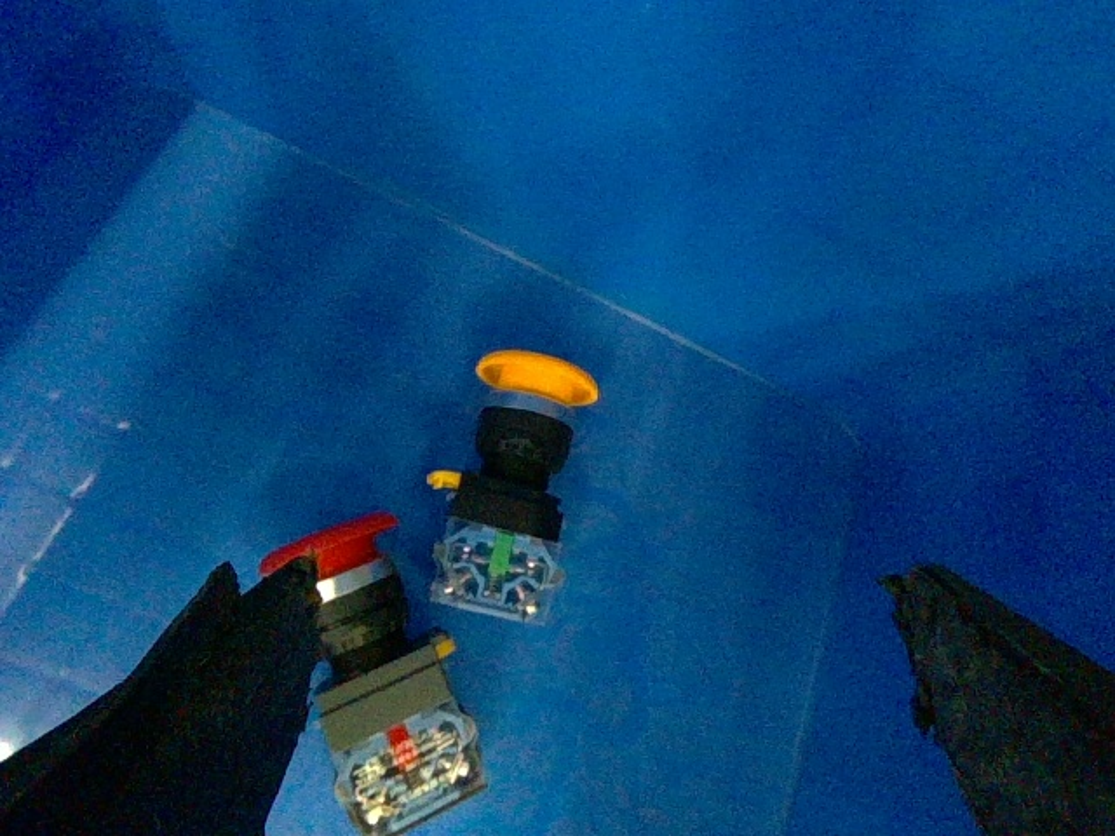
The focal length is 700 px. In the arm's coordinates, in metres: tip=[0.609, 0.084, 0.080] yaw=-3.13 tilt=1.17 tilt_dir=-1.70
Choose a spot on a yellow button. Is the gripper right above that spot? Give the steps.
Yellow button: pixel (521, 438)
Spot straight below the gripper: (456, 731)
Offset right in the image ≈ 0.006 m
Offset up in the image ≈ 0.079 m
Image right, in the arm's axes = (cos(yaw), sin(yaw)) = (cos(-3.13), sin(-3.13)) = (-1.000, -0.012)
Image up, in the arm's axes = (-sin(yaw), cos(yaw)) = (0.012, -1.000)
Move = offset right · image right + offset up · image up = 0.006 · (-1.000, -0.012) + 0.079 · (0.012, -1.000) = (-0.005, -0.079) m
Goal = tip + move = (0.609, 0.084) + (-0.005, -0.079) = (0.604, 0.005) m
Length of the move = √((-0.005)² + (-0.079)²) = 0.079 m
Lined up (within 0.02 m)? 0.079 ≥ 0.02, so no
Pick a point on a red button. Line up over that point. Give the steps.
Red button: pixel (359, 600)
Spot straight below the gripper: (456, 731)
Offset right in the image ≈ -0.032 m
Offset up in the image ≈ 0.029 m
Image right, in the arm's axes = (cos(yaw), sin(yaw)) = (cos(-3.13), sin(-3.13)) = (-1.000, -0.012)
Image up, in the arm's axes = (-sin(yaw), cos(yaw)) = (0.012, -1.000)
Move = offset right · image right + offset up · image up = -0.032 · (-1.000, -0.012) + 0.029 · (0.012, -1.000) = (0.032, -0.029) m
Goal = tip + move = (0.609, 0.084) + (0.032, -0.029) = (0.641, 0.055) m
Length of the move = √(0.032² + (-0.029)²) = 0.043 m
Lined up already (within 0.02 m)? 0.043 ≥ 0.02, so no
